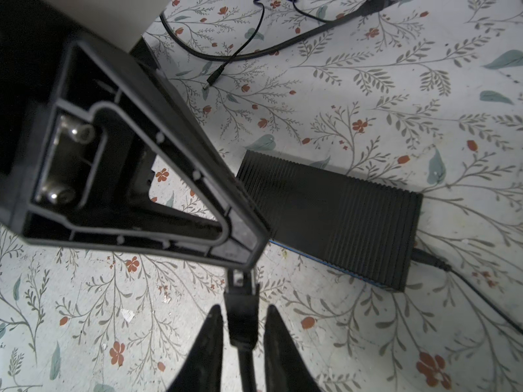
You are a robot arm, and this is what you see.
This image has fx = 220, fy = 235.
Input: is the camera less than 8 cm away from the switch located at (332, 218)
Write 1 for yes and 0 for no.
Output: 0
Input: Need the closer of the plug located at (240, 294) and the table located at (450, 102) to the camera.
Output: The plug.
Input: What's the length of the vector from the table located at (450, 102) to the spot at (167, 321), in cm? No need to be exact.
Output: 31 cm.
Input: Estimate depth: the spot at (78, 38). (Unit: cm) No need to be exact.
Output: 6 cm.
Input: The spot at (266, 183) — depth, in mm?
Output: 193 mm.
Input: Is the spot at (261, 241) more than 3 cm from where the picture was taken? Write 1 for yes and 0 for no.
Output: 1
